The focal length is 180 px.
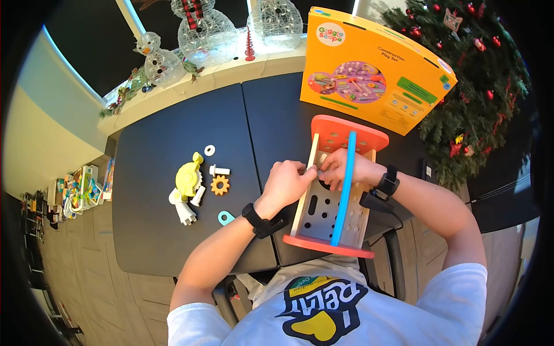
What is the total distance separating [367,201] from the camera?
30.9cm

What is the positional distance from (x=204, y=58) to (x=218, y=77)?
0.203 meters

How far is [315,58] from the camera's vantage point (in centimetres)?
36.6

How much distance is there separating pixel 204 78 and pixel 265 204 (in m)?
1.256

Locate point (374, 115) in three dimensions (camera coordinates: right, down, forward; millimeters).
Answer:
(318, -169, 482)

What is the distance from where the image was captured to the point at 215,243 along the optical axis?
0.943ft

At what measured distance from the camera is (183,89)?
3.860 feet

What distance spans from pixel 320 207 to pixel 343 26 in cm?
42.8

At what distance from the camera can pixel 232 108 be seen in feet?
1.817

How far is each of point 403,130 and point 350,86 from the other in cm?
25.9

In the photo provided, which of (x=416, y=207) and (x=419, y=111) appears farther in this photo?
(x=419, y=111)

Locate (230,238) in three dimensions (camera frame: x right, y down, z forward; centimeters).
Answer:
(-7.9, 12.4, 29.4)

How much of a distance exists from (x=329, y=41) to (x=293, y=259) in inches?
20.43

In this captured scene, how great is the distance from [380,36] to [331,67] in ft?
0.528

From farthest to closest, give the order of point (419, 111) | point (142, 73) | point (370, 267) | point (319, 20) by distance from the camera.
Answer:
1. point (142, 73)
2. point (370, 267)
3. point (419, 111)
4. point (319, 20)

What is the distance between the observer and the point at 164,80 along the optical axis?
1.121 m

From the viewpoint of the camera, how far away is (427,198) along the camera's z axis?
0.222 metres

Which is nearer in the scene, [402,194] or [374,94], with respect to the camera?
[402,194]

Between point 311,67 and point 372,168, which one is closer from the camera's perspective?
point 372,168

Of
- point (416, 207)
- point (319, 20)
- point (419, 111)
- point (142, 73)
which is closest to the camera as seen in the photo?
point (416, 207)

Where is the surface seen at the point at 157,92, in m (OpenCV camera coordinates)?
(-0.971, -0.634, 1.135)

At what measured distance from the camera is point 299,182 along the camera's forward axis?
0.331 m

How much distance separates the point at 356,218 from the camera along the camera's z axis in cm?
35.5
